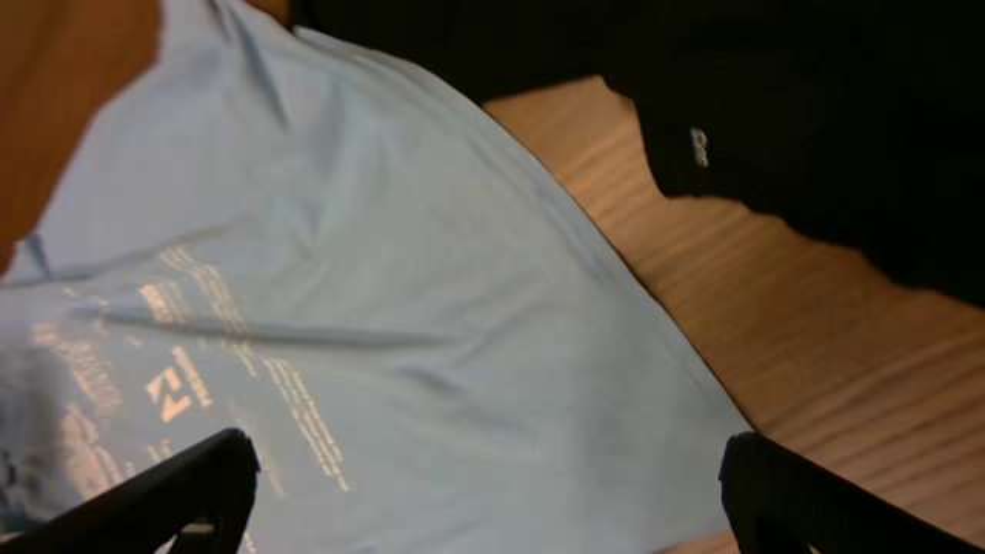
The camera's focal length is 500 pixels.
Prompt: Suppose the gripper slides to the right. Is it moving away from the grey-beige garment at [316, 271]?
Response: yes

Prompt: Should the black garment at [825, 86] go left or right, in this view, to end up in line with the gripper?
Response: left

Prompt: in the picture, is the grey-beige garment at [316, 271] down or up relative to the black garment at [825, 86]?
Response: down

